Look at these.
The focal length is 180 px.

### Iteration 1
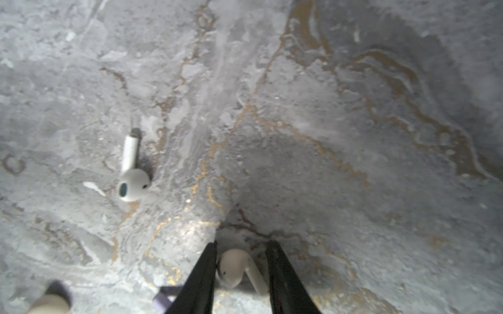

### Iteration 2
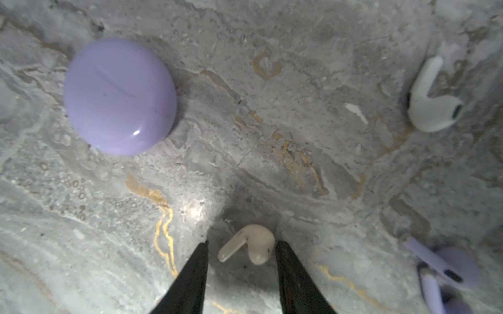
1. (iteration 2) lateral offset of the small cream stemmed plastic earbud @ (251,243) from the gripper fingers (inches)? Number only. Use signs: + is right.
0.2
